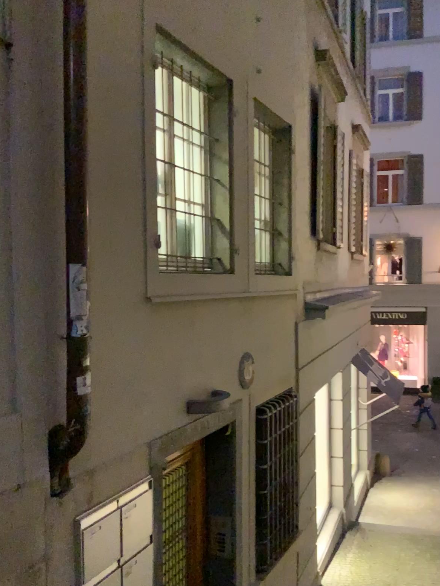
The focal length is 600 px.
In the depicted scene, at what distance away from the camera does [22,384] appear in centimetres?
244

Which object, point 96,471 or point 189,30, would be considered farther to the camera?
point 189,30

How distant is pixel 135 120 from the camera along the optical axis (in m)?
3.18

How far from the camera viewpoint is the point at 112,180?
3033 mm

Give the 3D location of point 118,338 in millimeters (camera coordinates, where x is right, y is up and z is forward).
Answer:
(-520, -234, 3084)

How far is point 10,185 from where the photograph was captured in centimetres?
238

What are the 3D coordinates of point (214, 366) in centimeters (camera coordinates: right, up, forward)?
(-4, -51, 411)

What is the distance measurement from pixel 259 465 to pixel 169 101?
115 inches

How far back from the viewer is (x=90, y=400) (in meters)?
2.89

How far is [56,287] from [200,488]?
2332mm

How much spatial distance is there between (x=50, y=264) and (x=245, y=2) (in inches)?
123

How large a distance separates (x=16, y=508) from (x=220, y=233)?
252cm

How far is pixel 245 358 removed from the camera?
4592 millimetres

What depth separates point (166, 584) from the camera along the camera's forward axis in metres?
3.91

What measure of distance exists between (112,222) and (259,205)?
2.18m

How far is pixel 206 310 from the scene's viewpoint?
4011 mm

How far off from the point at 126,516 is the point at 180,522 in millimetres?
1083

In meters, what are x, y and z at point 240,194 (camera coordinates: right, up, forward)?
(0.16, 0.76, 4.61)

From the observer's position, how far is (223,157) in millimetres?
4421
